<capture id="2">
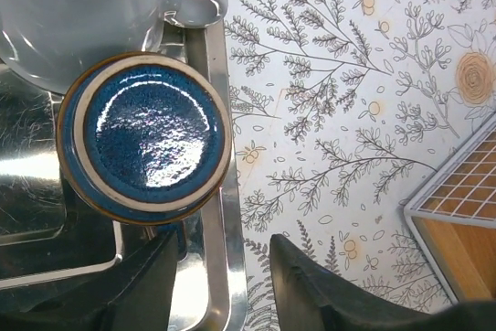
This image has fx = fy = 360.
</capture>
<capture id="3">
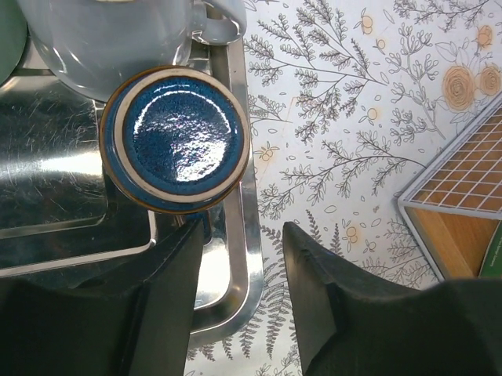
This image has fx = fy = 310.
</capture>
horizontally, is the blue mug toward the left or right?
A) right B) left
B
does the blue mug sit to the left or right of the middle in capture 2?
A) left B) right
A
